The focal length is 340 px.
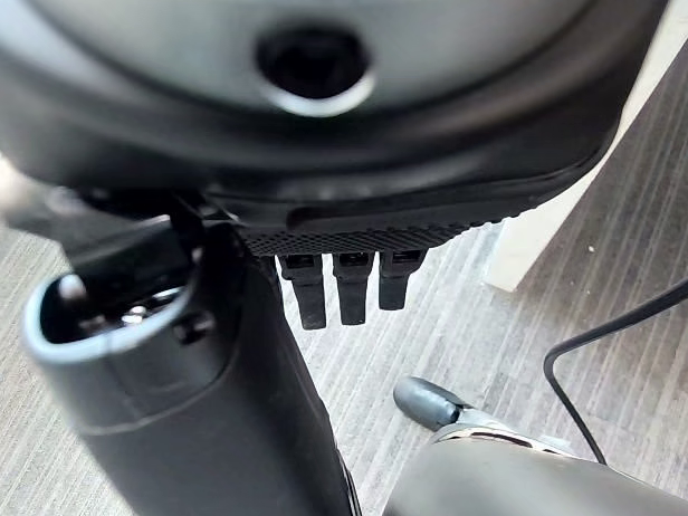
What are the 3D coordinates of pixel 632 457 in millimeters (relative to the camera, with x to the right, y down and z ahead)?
(451, 311, 507)

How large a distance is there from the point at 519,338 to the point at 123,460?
0.637 metres

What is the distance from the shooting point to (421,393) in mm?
535

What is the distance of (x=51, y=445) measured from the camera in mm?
673

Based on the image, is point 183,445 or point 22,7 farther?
point 183,445

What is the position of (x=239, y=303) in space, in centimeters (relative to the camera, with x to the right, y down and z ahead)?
(-2.0, 0.9, 6.5)

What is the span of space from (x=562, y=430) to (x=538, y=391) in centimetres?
6.7

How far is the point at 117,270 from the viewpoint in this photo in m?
0.055

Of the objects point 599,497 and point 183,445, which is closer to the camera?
point 183,445

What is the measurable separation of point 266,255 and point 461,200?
0.156 feet

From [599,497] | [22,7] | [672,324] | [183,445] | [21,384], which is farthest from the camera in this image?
[21,384]

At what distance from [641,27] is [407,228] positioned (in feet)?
0.169

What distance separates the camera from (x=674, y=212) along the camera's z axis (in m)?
0.574

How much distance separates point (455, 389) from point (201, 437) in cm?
60.9

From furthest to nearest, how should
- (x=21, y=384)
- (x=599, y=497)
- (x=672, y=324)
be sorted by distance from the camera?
(x=21, y=384) → (x=672, y=324) → (x=599, y=497)

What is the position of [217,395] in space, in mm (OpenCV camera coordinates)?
(-23, 25, 60)

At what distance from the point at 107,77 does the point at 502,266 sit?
0.603 meters

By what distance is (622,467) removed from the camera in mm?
507

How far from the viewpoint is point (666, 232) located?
0.570 metres

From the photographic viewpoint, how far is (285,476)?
2.99 inches

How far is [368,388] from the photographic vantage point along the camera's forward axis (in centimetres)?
63.6

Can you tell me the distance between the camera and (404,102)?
0.051 metres

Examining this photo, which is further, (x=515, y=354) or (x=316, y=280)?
(x=515, y=354)
